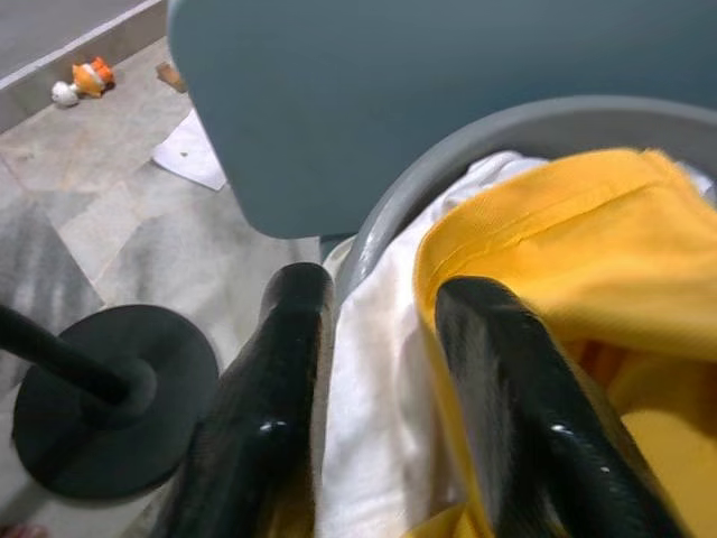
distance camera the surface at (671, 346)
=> around 11.1 cm
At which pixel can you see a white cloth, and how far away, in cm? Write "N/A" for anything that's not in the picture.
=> (375, 391), 14.8 cm
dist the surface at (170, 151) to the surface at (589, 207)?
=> around 98.3 cm
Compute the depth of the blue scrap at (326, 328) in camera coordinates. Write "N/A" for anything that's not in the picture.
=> N/A
